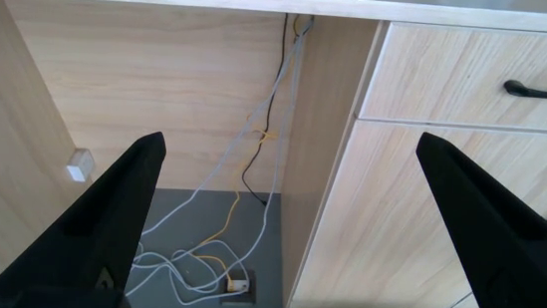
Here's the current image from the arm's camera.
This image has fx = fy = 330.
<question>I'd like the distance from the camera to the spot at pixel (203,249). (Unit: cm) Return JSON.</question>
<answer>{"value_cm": 120.9}</answer>
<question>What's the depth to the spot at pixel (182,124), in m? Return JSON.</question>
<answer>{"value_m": 1.126}</answer>
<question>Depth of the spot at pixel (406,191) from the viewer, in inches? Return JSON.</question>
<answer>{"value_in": 19.4}</answer>
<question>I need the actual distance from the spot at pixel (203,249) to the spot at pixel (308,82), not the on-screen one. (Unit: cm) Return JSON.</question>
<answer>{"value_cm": 75.0}</answer>
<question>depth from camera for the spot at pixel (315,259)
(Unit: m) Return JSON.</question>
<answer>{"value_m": 0.682}</answer>
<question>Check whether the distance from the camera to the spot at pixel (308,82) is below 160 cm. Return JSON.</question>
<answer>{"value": true}</answer>
